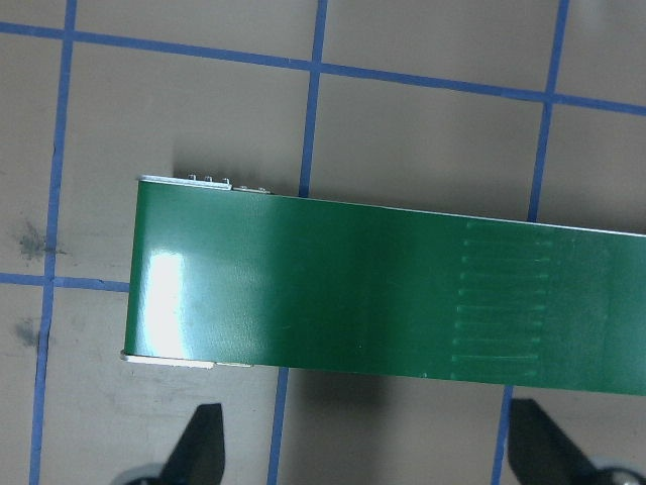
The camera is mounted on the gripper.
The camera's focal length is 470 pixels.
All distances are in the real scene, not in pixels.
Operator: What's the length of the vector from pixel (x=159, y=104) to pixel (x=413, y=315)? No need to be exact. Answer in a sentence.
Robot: Measured in 3D, the distance from pixel (x=159, y=104) to pixel (x=413, y=315) is 318 mm.
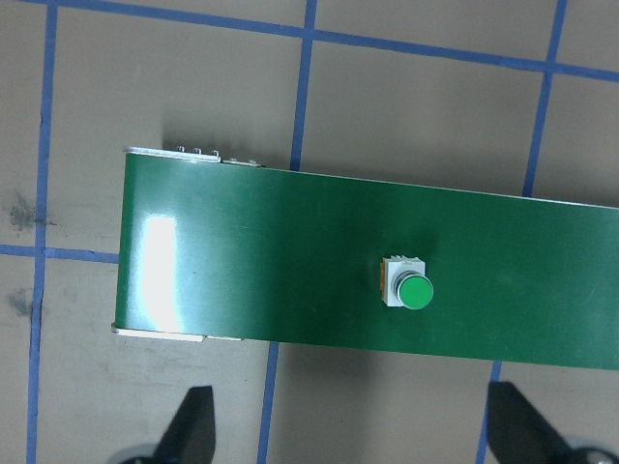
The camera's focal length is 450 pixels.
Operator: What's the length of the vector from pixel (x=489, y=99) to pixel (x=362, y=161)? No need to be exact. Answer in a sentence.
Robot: Measured in 3D, the distance from pixel (x=489, y=99) to pixel (x=362, y=161) is 144 mm.
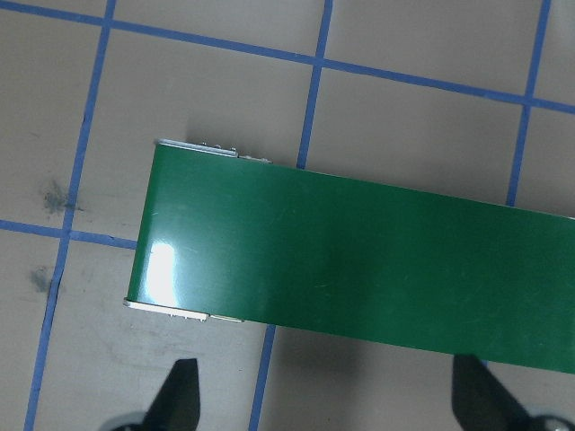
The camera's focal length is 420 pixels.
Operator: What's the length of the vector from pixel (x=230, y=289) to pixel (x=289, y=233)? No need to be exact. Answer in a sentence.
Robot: Measured in 3D, the distance from pixel (x=230, y=289) to pixel (x=289, y=233) is 77 mm.
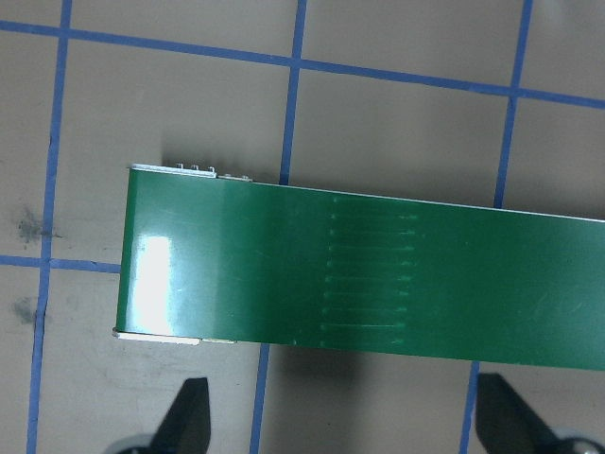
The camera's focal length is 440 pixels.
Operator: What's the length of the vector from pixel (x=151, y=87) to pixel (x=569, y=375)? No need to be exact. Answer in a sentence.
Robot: Measured in 3D, the distance from pixel (x=151, y=87) to pixel (x=569, y=375) is 572 mm.
